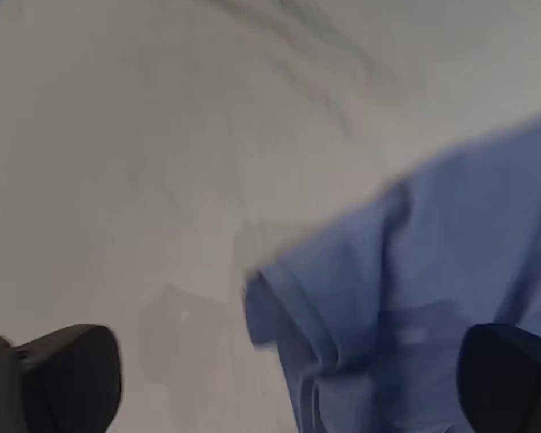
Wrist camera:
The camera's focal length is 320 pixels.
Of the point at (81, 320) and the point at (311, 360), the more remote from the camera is the point at (81, 320).
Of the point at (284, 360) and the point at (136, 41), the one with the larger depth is the point at (136, 41).
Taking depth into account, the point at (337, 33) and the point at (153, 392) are 25.5 cm apart.
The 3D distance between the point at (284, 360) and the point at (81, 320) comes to 13.7 cm.
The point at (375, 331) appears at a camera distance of 14.0 cm.
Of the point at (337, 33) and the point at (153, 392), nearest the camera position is the point at (153, 392).
